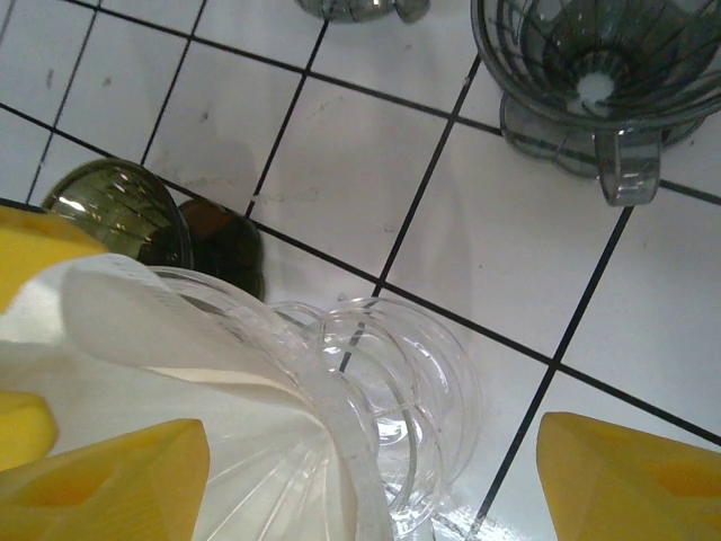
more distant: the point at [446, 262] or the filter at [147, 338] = The point at [446, 262].
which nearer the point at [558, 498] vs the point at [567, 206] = The point at [558, 498].
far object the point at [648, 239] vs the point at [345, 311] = The point at [345, 311].
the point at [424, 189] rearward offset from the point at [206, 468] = 154 millimeters.
